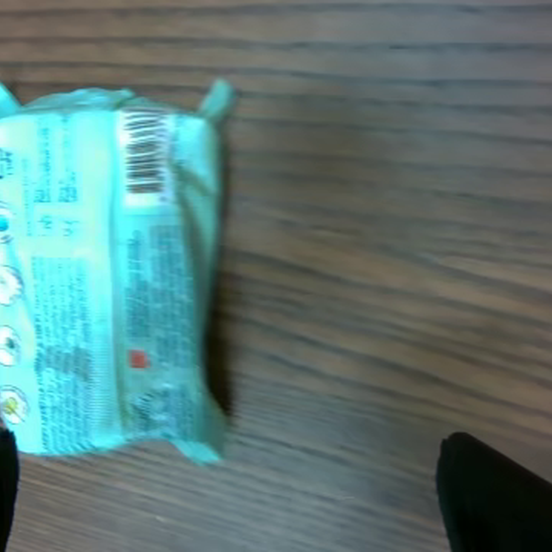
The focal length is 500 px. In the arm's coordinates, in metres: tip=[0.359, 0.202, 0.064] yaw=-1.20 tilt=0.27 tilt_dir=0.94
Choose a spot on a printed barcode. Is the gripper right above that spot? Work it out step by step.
Printed barcode: at (144, 120)
Going straight down, the gripper lands at: (270, 335)
Error right in the image: about -0.034 m
Error up in the image: about 0.067 m
Image right, in the arm's axes = (cos(yaw), sin(yaw)) = (cos(-1.20), sin(-1.20)) = (0.362, -0.932)
Image up, in the arm's axes = (-sin(yaw), cos(yaw)) = (0.932, 0.362)
Move = error right * image right + error up * image up = -0.034 * (0.362, -0.932) + 0.067 * (0.932, 0.362) = (0.050, 0.056) m
Target = tip + move = (0.359, 0.202) + (0.050, 0.056) = (0.409, 0.258) m
Length of the move = sqrt(0.050^2 + 0.056^2) = 0.075 m
Lined up (within 0.02 m)? 0.075 >= 0.02, so no
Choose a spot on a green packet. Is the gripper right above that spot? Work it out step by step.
Green packet: at (94, 160)
Going straight down, the gripper lands at: (270, 335)
Error right in the image: about -0.048 m
Error up in the image: about 0.055 m
Image right, in the arm's axes = (cos(yaw), sin(yaw)) = (cos(-1.20), sin(-1.20)) = (0.362, -0.932)
Image up, in the arm's axes = (-sin(yaw), cos(yaw)) = (0.932, 0.362)
Move = error right * image right + error up * image up = -0.048 * (0.362, -0.932) + 0.055 * (0.932, 0.362) = (0.034, 0.065) m
Target = tip + move = (0.359, 0.202) + (0.034, 0.065) = (0.393, 0.267) m
Length of the move = sqrt(0.034^2 + 0.065^2) = 0.073 m
Lined up (within 0.02 m)? 0.073 >= 0.02, so no
